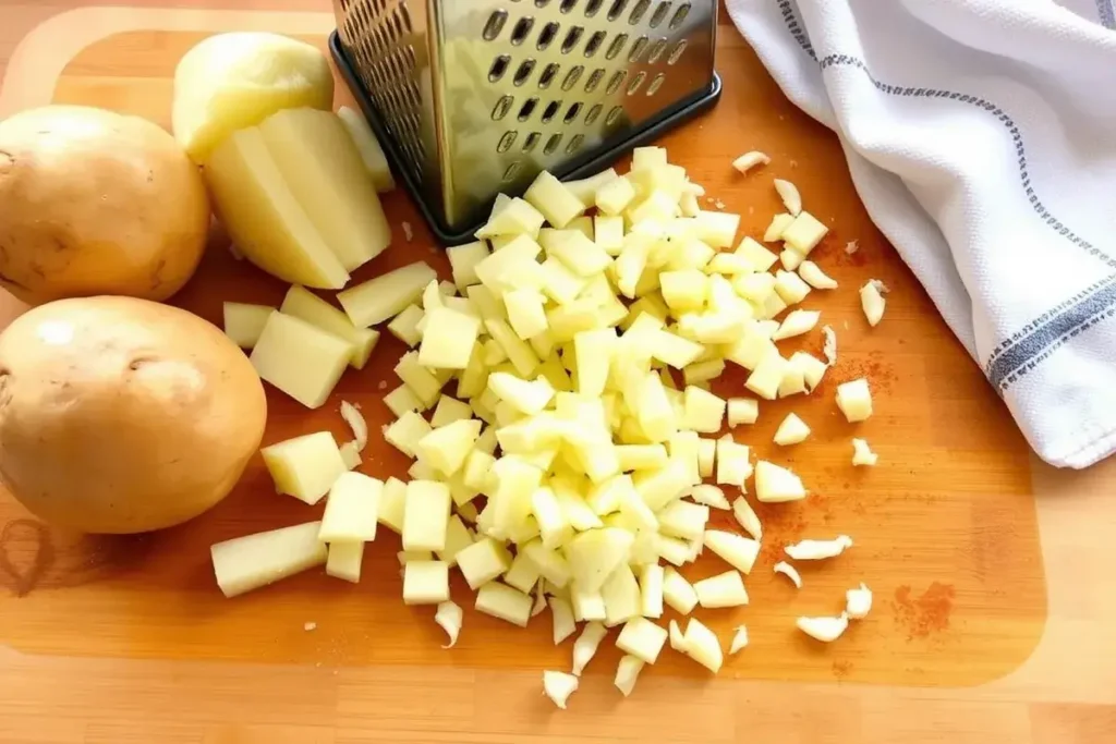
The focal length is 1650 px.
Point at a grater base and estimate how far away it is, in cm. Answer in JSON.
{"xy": [563, 172], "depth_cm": 56.0}
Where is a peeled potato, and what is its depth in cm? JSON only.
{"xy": [243, 86], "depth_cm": 51.9}
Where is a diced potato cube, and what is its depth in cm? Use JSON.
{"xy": [266, 557], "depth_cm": 50.7}
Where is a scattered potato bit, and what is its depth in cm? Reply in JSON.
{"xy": [820, 548], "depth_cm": 51.1}
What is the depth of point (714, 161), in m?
0.565
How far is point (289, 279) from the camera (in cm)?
53.6
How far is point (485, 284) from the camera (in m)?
0.525
